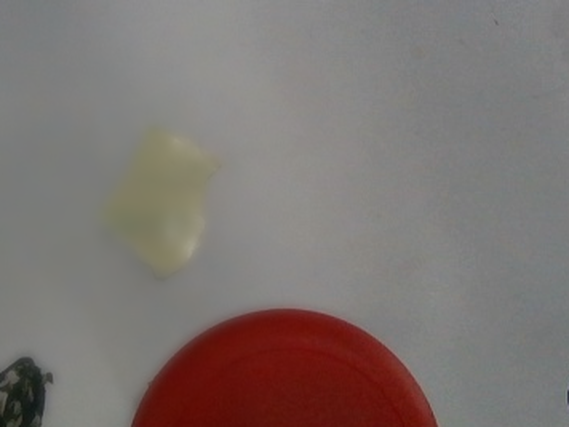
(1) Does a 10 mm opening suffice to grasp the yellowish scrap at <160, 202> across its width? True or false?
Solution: False.
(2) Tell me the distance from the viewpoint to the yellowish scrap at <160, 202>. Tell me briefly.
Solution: Roughly 151 mm.
